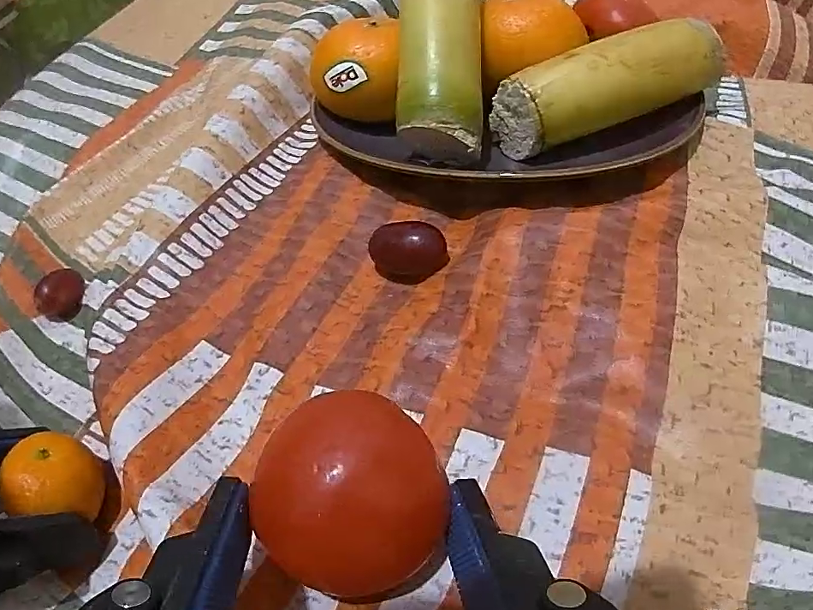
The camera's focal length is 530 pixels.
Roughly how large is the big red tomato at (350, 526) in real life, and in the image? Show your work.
Actual size ~ 4.8 cm
Opposite edges: (350, 390), (350, 604)
Apparent size = 604 - 390 = 214 px
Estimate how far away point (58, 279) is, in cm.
21.6
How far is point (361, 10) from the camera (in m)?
0.270
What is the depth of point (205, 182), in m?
0.209
